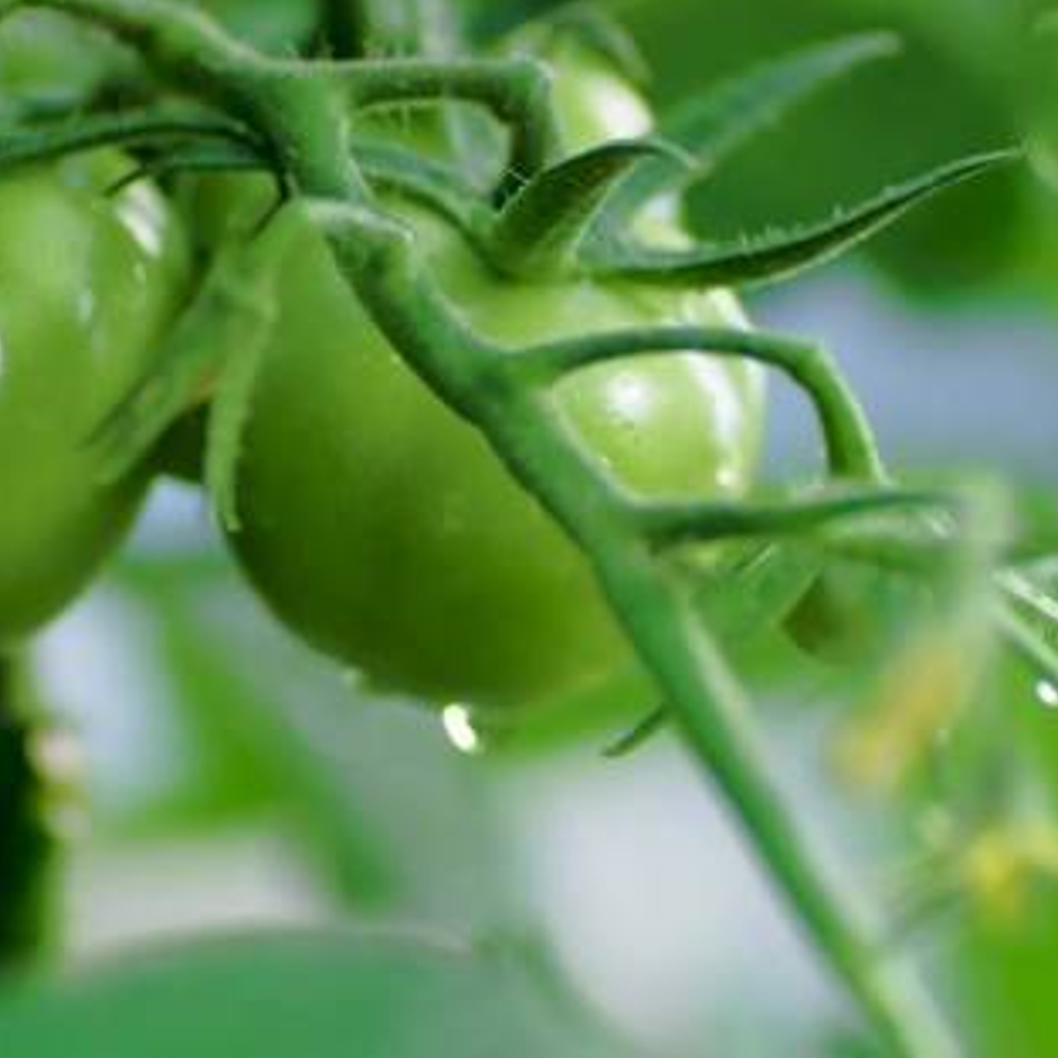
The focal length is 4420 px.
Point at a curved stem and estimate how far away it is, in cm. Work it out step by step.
Pixel: (744, 344)
Edges: (527, 347), (866, 415)
Size in pixels = √((866 - 527)² + (415 - 347)²) = 346 px
Actual size ≈ 3.1 cm
Distance = focal length × actual size / size in pixels = 4420 × 3.1 / 346 = 39.6 cm
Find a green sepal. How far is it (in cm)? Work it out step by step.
Pixel: (785, 242)
Edges: (591, 272), (1019, 157)
Size in pixels = √((1019 - 591)² + (272 - 157)²) = 443 px
Actual size ≈ 4.2 cm
Distance = focal length × actual size / size in pixels = 4420 × 4.2 / 443 = 41.9 cm
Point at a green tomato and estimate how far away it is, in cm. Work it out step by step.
Pixel: (439, 490)
Edges: (289, 625), (669, 239)
Size in pixels = √((669 - 289)² + (625 - 239)²) = 542 px
Actual size ≈ 5.4 cm
Distance = focal length × actual size / size in pixels = 4420 × 5.4 / 542 = 44.0 cm
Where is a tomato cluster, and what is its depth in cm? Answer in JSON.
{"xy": [32, 327], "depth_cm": 44.5}
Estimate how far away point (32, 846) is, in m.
0.555
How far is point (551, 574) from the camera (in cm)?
44.4
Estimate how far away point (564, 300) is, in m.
0.429
